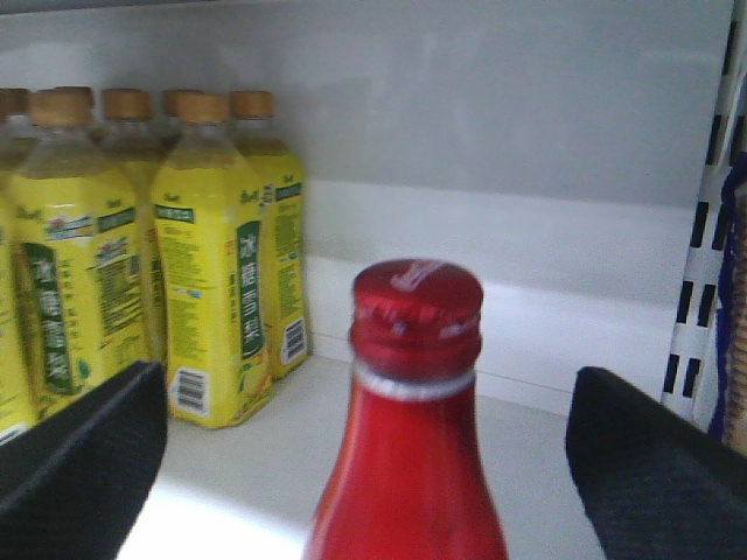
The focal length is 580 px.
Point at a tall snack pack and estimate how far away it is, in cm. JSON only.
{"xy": [206, 187], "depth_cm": 35.6}
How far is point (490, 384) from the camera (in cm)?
43.2
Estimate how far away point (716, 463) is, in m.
0.08
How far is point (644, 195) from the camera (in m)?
0.36
